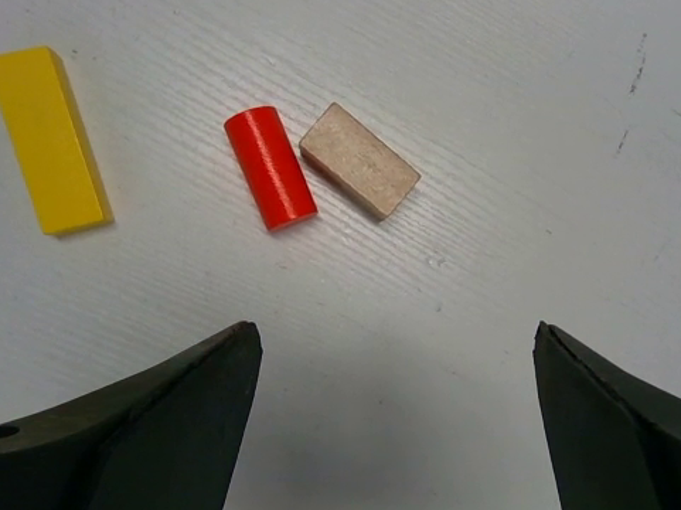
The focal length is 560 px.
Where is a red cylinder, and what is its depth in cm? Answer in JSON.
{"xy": [256, 135], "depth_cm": 23.4}
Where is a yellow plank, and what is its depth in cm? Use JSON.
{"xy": [37, 102], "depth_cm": 22.7}
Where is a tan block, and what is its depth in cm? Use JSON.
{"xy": [339, 146], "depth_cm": 23.8}
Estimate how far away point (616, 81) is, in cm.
28.7
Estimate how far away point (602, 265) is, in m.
0.287
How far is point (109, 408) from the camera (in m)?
0.086
